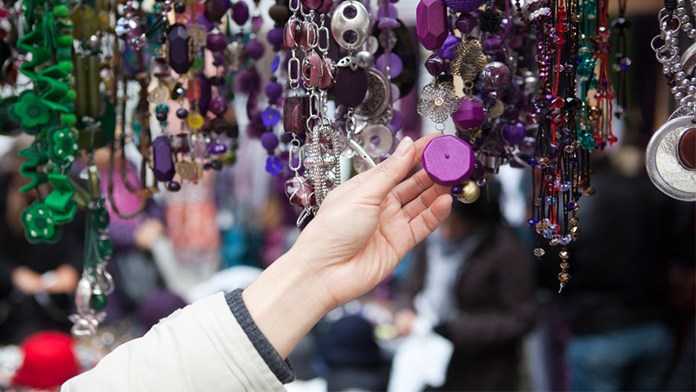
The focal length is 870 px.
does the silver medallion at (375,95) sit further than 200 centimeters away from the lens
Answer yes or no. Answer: no
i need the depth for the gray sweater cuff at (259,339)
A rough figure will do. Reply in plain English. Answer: Roughly 69 centimeters.
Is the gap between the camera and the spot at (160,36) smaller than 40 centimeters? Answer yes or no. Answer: no
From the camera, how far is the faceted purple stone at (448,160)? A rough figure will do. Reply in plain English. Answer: I'd say 71 centimeters.
